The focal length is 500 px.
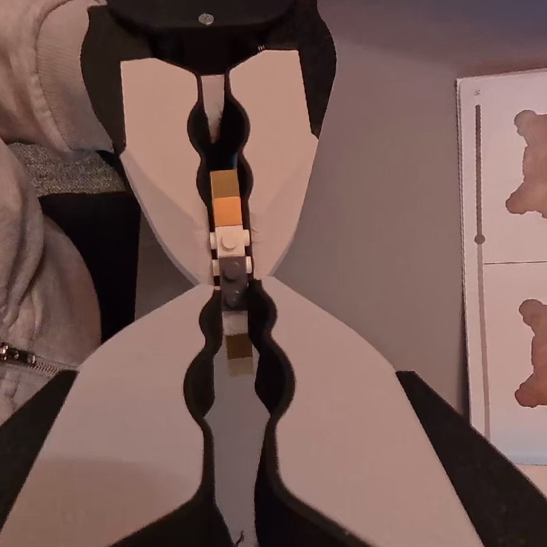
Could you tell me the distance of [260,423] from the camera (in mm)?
264

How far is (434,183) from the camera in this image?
27.0cm

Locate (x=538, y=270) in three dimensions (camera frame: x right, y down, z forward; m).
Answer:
(0.129, 0.000, 0.252)

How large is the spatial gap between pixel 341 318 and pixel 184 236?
5.33 inches

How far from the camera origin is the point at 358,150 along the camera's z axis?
11.06 inches

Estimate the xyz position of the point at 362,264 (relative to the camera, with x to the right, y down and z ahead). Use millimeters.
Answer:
(47, -3, 269)

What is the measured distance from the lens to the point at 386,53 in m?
0.29

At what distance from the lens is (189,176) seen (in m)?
0.16

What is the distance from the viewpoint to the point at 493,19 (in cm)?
27.9

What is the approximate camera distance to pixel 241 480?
0.26 meters

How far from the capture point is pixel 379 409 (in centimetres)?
8.5

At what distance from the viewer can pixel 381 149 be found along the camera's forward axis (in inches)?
10.97

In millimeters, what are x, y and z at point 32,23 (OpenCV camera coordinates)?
(-133, -136, 280)
